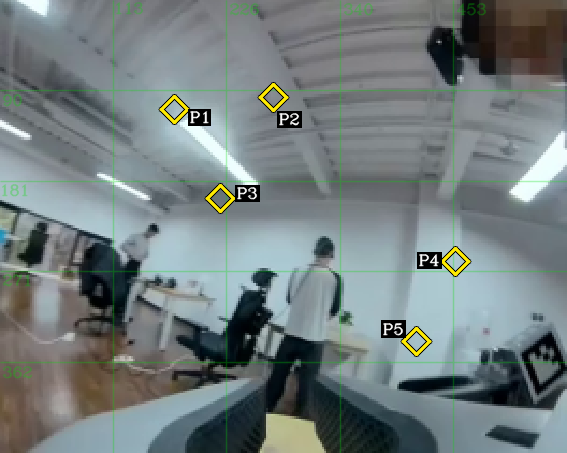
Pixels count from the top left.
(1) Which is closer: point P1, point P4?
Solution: Point P4, I think.
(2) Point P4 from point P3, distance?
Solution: The distance is about 4.19 meters.
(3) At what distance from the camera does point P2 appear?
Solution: Roughly 1.76 meters from the viewpoint.
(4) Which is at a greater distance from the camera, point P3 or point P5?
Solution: Point P3.
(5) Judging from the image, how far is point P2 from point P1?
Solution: approx 1.55 meters
